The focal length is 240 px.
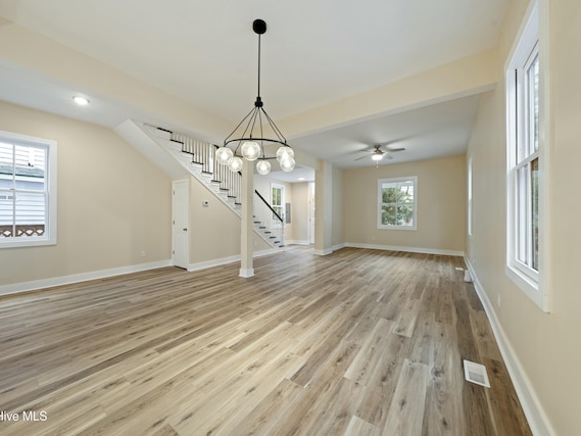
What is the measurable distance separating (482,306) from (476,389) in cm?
201

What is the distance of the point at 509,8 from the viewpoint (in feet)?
7.15

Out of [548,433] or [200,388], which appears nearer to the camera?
[548,433]

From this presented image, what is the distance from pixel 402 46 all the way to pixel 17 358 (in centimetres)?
486

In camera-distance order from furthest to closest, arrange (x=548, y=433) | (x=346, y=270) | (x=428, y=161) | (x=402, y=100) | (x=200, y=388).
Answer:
1. (x=428, y=161)
2. (x=346, y=270)
3. (x=402, y=100)
4. (x=200, y=388)
5. (x=548, y=433)

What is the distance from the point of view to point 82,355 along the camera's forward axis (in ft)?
6.80

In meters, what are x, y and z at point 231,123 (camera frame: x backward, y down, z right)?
(-4.57, -1.86, -1.18)

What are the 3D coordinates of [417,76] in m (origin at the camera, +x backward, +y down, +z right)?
(-3.09, -1.82, 1.61)

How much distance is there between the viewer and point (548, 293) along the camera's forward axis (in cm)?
139

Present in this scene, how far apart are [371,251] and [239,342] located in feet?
21.8

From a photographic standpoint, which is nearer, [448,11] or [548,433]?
[548,433]

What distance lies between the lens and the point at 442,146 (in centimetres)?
614

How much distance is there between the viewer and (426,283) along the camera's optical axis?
177 inches

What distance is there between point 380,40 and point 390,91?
2.89ft

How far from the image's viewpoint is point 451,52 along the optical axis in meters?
2.74

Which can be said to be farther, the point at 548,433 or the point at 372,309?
the point at 372,309

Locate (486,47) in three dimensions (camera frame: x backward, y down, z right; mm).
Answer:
(-2679, -1866, 2133)

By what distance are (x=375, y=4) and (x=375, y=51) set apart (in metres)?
0.63

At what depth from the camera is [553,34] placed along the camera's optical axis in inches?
53.2

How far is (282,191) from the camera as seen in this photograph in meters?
10.2

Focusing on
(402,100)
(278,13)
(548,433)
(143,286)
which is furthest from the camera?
(143,286)

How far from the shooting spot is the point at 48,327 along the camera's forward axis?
2.58m

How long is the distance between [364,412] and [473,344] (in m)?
1.56
